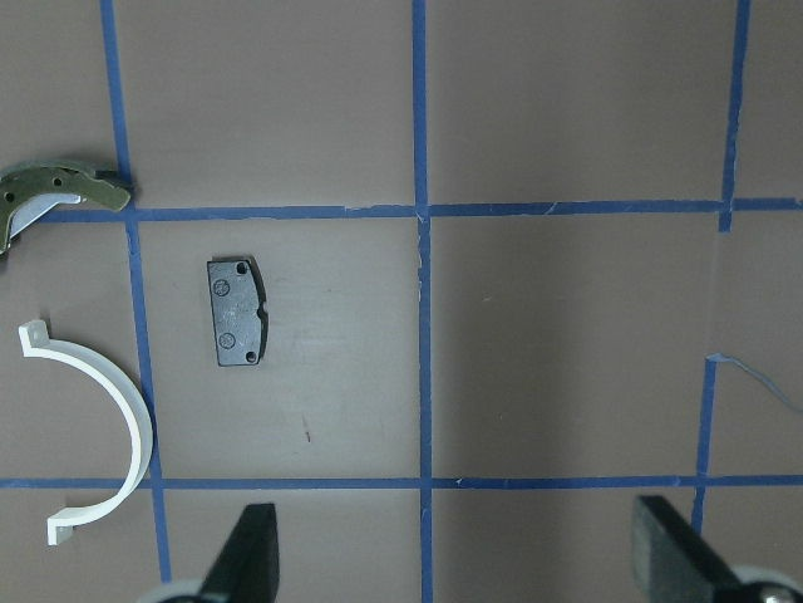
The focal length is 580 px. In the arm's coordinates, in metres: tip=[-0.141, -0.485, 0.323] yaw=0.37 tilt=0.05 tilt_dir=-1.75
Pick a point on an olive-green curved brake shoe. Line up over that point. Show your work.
Olive-green curved brake shoe: pixel (34, 187)
Where the gripper would land: (433, 310)
Gap right in the picture ≈ -0.311 m
Gap up in the picture ≈ 0.106 m
Picture right, in the arm's axes = (cos(yaw), sin(yaw)) = (cos(0.37), sin(0.37)) = (0.932, 0.362)
Picture up, in the arm's axes = (-sin(yaw), cos(yaw)) = (-0.362, 0.932)
Move = gap right * picture right + gap up * picture up = -0.311 * (0.932, 0.362) + 0.106 * (-0.362, 0.932) = (-0.328, -0.014) m
Goal = tip + move = (-0.141, -0.485) + (-0.328, -0.014) = (-0.469, -0.499) m
Distance to move = sqrt((-0.328)^2 + (-0.014)^2) = 0.328 m
Lined up to begin with (within 0.02 m)? 0.328 >= 0.02, so no
